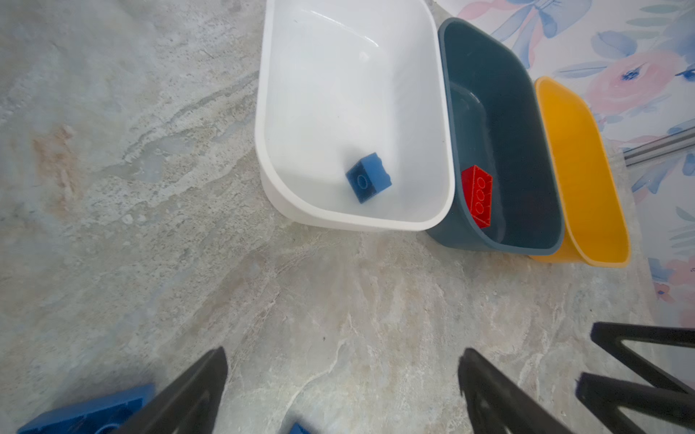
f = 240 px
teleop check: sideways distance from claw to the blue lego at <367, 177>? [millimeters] Right: 25 millimeters
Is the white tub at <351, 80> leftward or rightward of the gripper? Right
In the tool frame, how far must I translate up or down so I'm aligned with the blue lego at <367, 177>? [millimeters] Up: 24 millimeters
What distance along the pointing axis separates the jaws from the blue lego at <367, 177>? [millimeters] About 149 millimeters
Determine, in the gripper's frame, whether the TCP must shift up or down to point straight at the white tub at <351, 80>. Up
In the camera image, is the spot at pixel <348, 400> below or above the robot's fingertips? Below
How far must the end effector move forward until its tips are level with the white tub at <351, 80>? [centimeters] About 24.3 centimeters
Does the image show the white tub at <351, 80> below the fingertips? No
